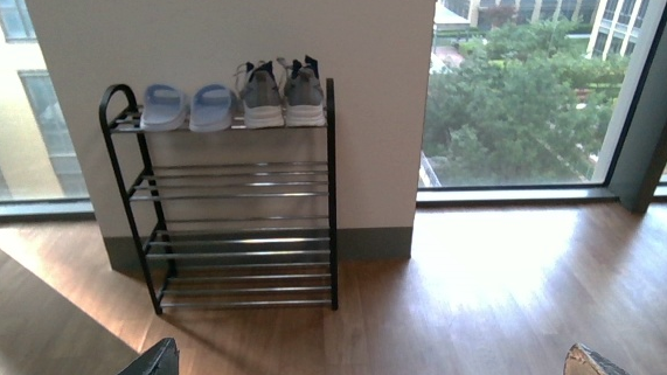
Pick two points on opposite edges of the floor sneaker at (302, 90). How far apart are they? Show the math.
Real span ≈ 15.6 cm
Edges: (298, 61), (307, 125)
Span in pixels = sqrt((307 - 298)^2 + (125 - 61)^2) = 65 px
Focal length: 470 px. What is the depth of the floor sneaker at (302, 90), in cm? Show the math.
Distance = focal length * real span / span in pixels = 470 * 15.6 / 65 = 112.8 cm
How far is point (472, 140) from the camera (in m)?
1.696
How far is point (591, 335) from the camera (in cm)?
117.0
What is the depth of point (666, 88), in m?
1.519
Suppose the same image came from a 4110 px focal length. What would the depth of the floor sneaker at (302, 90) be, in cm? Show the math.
Distance = focal length * real span / span in pixels = 4110 * 15.6 / 65 = 986.4 cm
